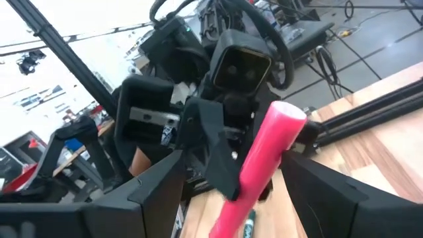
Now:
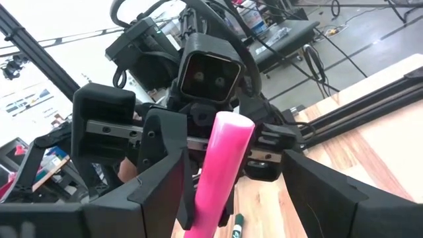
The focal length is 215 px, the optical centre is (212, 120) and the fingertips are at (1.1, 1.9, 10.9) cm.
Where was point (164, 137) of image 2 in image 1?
[204, 122]
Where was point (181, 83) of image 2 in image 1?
[215, 76]
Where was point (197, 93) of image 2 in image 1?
[228, 85]
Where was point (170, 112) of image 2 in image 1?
[208, 101]
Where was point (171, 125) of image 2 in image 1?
[210, 112]
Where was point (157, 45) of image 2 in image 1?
[187, 41]
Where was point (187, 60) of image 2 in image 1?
[223, 54]
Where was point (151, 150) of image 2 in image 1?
[188, 135]
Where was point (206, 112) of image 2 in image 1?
[239, 102]
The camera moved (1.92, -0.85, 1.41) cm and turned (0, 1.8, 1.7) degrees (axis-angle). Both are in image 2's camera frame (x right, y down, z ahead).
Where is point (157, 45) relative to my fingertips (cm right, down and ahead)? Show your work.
In image 1: (187, 41)
Lens distortion: small
Without the rotation = (187, 41) rotated by (0, -1.8, -1.7) degrees = (178, 42)
Shift in x = 178 - 157 = 21 px
Pixels from centre = 178 - 212 = -34 px
Depth = (focal length * move right - pixels from centre * move ahead) / shift = (215 * 1.92 - (-34) * 1.41) / 21 = (412.8 - (-47.94)) / 21 = 460.74 / 21 = 21.9 cm
Right of the camera = (x - centre x) * depth / focal length = (157 - 212) * 21.9 / 215 = -5.6 cm
Down from the camera = (y - centre y) * depth / focal length = (45 - 120) * 21.9 / 215 = -7.6 cm
From the fingertips = (right, down, depth) - fingertips = (-5.6, -7.6, 21.9) - (1.1, 1.9, 10.9) = (-6.7, -9.5, 11.0) cm
Between the fingers? no
